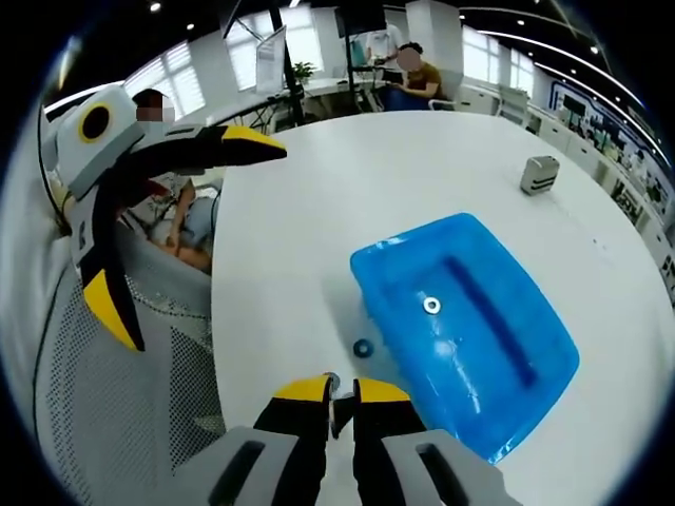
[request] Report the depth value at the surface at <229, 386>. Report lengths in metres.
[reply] It's 0.154 metres away.
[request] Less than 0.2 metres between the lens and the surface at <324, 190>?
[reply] no
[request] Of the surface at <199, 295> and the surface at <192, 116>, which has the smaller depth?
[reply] The closer one is the surface at <199, 295>.
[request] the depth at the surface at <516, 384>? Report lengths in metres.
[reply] It's about 0.121 metres away.
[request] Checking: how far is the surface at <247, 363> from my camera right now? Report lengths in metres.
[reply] About 0.167 metres from the camera.
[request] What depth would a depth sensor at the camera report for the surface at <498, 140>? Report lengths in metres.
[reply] Its depth is about 0.426 metres.
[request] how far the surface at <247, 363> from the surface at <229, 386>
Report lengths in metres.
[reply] approx 0.028 metres
